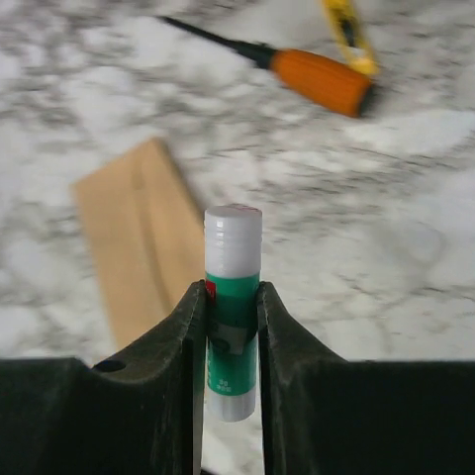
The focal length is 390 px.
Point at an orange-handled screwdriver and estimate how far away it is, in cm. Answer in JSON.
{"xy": [320, 78], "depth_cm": 22.6}
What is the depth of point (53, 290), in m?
0.42
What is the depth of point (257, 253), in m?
0.13
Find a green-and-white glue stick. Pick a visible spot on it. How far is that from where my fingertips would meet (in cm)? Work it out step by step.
Where the fingertips would meet: at (238, 291), depth: about 14.9 cm
Green-and-white glue stick: at (234, 225), depth: about 12.4 cm
Forward = object depth - fingertip depth = 12.4 - 14.9 = -2.5 cm
Right of the fingertips: about 0.0 cm
Down from the fingertips: about -2.4 cm
Distance = sqrt(forward^2 + right^2 + down^2) = sqrt((-2.5)^2 + 0.0^2 + (-2.4)^2) = 3.5 cm
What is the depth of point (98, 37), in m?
0.34
